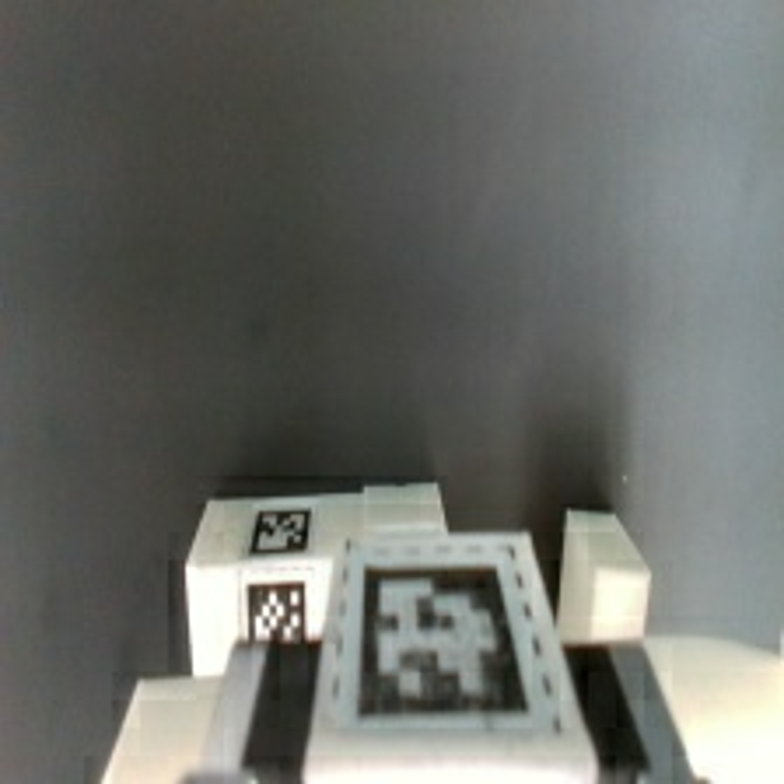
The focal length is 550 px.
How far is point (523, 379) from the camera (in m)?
0.219
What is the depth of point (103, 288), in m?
0.203
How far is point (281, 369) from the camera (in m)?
0.212
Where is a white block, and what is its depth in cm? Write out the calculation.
Pixel: (607, 582)
Endpoints: (561, 576), (648, 582)
Apparent span = sqrt((648 - 561)**2 + (582 - 576)**2) = 87 px
Actual span ~ 3.4 cm
Distance = focal length * actual span / apparent span = 550 * 3.4 / 87 = 21.5 cm
